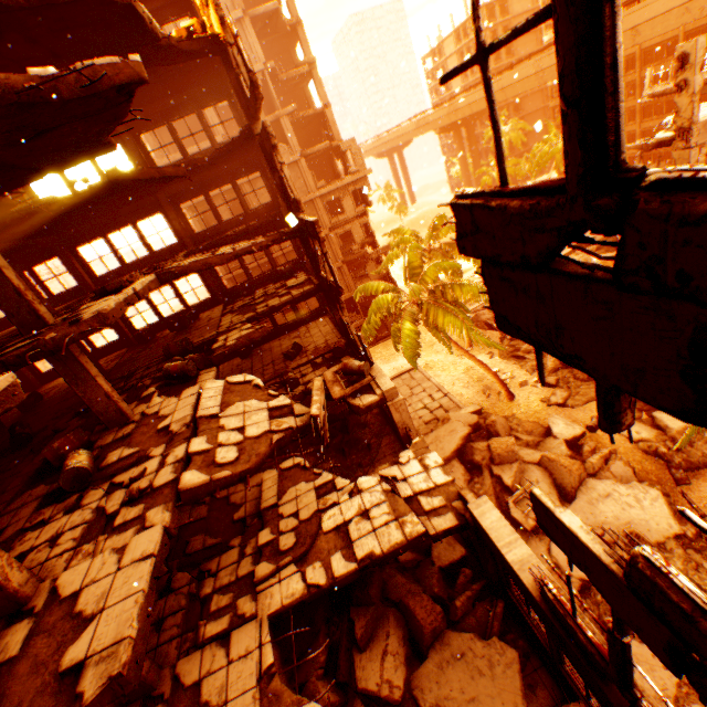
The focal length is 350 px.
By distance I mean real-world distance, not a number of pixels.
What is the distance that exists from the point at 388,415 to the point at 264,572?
8447 mm

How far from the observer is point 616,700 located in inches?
171

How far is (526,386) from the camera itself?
22.9 metres

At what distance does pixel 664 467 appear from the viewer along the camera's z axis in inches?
637

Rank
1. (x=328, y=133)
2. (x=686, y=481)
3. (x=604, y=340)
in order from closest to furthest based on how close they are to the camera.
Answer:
(x=604, y=340)
(x=686, y=481)
(x=328, y=133)

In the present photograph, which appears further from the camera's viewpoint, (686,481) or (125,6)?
(686,481)

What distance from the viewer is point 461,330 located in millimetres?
18688

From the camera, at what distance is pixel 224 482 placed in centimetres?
652

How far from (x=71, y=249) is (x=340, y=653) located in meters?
18.9

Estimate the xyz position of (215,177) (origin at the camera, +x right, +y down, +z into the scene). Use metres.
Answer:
(-6.43, -8.24, 16.53)

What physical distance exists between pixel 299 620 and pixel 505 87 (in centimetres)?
6098

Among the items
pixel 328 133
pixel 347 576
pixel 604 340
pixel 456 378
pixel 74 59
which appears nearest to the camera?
pixel 604 340

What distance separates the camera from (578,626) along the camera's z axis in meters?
4.79

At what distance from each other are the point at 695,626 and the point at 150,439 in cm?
931

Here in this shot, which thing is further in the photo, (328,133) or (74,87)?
(328,133)

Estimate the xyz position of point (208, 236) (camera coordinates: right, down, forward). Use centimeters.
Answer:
(-715, -574, 1741)

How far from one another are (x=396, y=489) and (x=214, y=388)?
5.45m

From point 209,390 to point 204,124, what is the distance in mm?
13118

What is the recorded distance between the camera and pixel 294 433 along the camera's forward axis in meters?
7.72

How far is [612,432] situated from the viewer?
2.28m

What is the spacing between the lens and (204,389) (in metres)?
9.59

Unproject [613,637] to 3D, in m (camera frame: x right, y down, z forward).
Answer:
(2.76, 3.02, 3.76)
